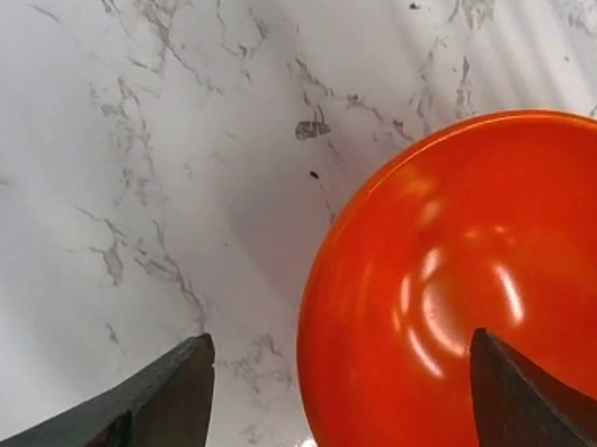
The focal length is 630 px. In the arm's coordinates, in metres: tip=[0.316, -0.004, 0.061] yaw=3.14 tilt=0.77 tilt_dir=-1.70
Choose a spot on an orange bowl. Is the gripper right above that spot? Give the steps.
Orange bowl: at (535, 228)
Where the gripper would land: (337, 339)
Offset right in the image ≈ 0.055 m
Offset up in the image ≈ 0.027 m
Image right, in the arm's axes = (cos(yaw), sin(yaw)) = (cos(3.14), sin(3.14)) = (-1.000, 0.002)
Image up, in the arm's axes = (-sin(yaw), cos(yaw)) = (-0.002, -1.000)
Move = offset right × image right + offset up × image up = 0.055 × (-1.000, 0.002) + 0.027 × (-0.002, -1.000) = (-0.055, -0.027) m
Target = tip + move = (0.316, -0.004) + (-0.055, -0.027) = (0.261, -0.031) m
Length of the move = √((-0.055)² + (-0.027)²) = 0.061 m
Lined up (within 0.02 m)? 0.061 ≥ 0.02, so no
